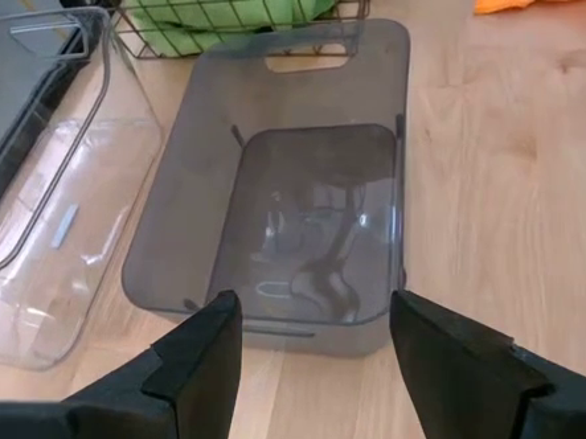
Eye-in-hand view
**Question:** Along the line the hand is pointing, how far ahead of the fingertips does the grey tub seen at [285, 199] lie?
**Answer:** Depth-wise, along the approach, the grey tub seen at [285, 199] lies in front of the fingers by 0.211 metres.

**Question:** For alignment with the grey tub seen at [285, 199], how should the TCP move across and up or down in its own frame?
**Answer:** Aligning the claw with the grey tub seen at [285, 199] in the tool frame takes 0.003 metres left and 0.022 metres down.

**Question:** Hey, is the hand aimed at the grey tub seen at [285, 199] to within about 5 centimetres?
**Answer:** Yes

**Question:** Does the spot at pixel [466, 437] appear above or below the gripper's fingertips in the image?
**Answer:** The spot at pixel [466, 437] appears below the gripper's fingertips in the image.

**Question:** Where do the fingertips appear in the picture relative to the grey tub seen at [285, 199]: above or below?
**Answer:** The fingertips appear below the grey tub seen at [285, 199] in the picture.

